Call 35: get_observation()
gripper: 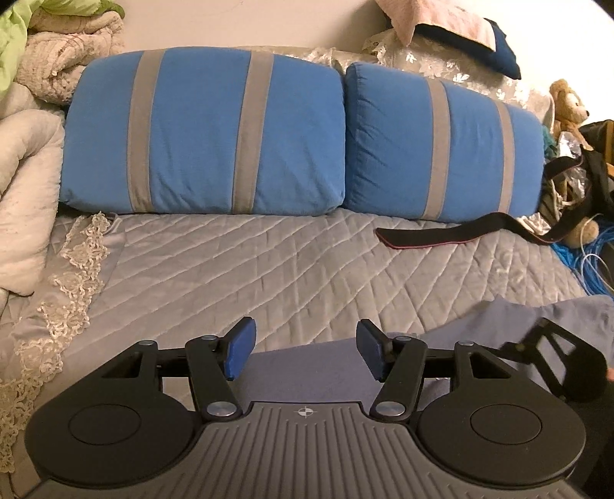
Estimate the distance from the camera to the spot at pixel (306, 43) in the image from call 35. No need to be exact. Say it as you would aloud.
Sixty-nine centimetres.

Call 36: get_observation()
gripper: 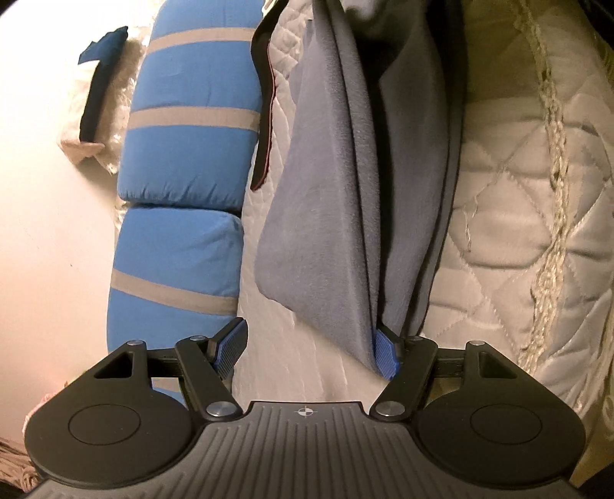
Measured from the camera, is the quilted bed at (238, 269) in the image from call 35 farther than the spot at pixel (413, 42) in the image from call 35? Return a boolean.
False

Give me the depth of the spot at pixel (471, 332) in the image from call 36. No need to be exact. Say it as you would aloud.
Twelve centimetres.

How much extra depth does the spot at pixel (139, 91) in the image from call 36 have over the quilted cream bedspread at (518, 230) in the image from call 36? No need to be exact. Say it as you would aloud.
Forty-one centimetres.

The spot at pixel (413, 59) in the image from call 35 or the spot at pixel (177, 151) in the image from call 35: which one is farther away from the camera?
The spot at pixel (413, 59) in the image from call 35.

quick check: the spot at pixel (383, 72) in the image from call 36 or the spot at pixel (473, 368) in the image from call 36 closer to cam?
The spot at pixel (473, 368) in the image from call 36.

